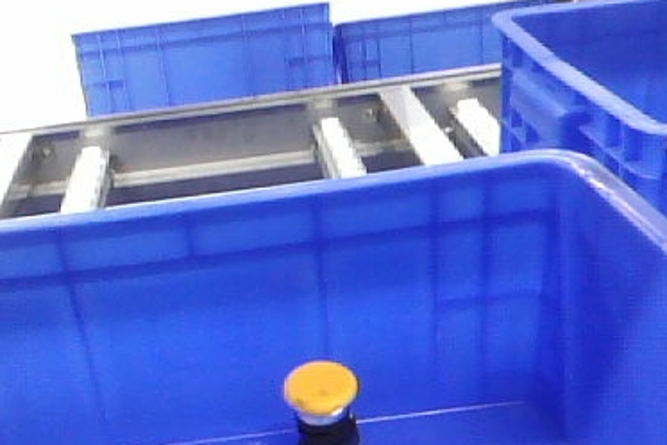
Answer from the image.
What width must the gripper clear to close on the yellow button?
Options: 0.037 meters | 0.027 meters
0.037 meters
